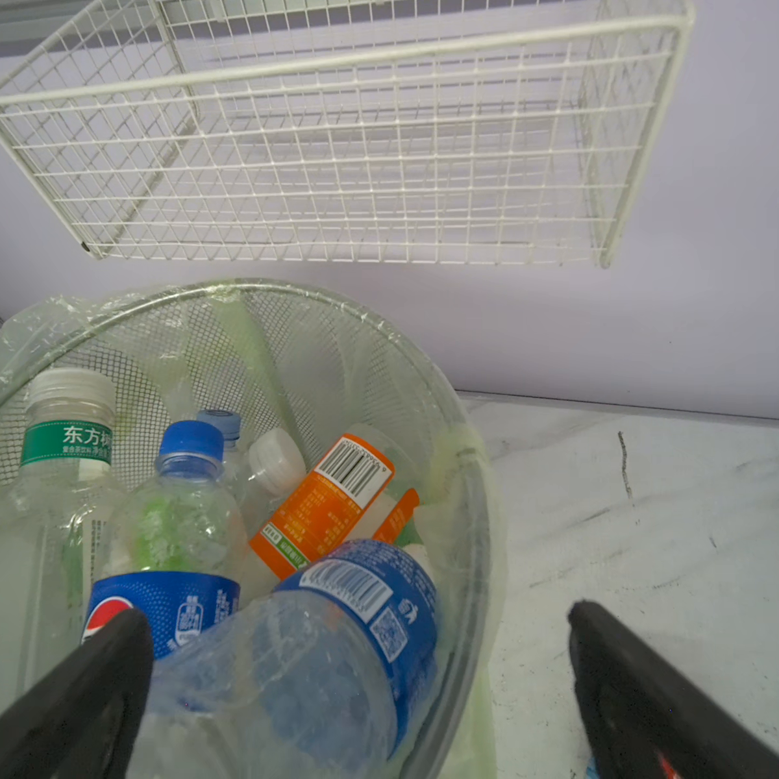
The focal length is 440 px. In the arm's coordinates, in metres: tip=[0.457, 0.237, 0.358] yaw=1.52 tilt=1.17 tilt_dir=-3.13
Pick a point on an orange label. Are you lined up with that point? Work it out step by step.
Orange label: pixel (320, 512)
Going straight down, the gripper lands at: (418, 735)
Offset right in the image ≈ -0.030 m
Offset up in the image ≈ 0.065 m
Image right, in the arm's axes = (cos(yaw), sin(yaw)) = (cos(1.52), sin(1.52)) = (0.051, 0.999)
Image up, in the arm's axes = (-sin(yaw), cos(yaw)) = (-0.999, 0.051)
Move = offset right × image right + offset up × image up = -0.030 × (0.051, 0.999) + 0.065 × (-0.999, 0.051) = (-0.066, -0.027) m
New position = tip + move = (0.457, 0.237) + (-0.066, -0.027) = (0.391, 0.210) m
Distance to move = √((-0.066)² + (-0.027)²) = 0.071 m
Lined up (within 0.02 m)? 0.071 ≥ 0.02, so no
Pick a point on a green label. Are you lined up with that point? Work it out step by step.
Green label: pixel (56, 439)
Going straight down, the gripper lands at: (418, 735)
Offset right in the image ≈ -0.158 m
Offset up in the image ≈ 0.093 m
Image right, in the arm's axes = (cos(yaw), sin(yaw)) = (cos(1.52), sin(1.52)) = (0.051, 0.999)
Image up, in the arm's axes = (-sin(yaw), cos(yaw)) = (-0.999, 0.051)
Move = offset right × image right + offset up × image up = -0.158 × (0.051, 0.999) + 0.093 × (-0.999, 0.051) = (-0.101, -0.153) m
New position = tip + move = (0.457, 0.237) + (-0.101, -0.153) = (0.356, 0.084) m
Distance to move = √((-0.101)² + (-0.153)²) = 0.183 m
Lined up (within 0.02 m)? 0.183 ≥ 0.02, so no
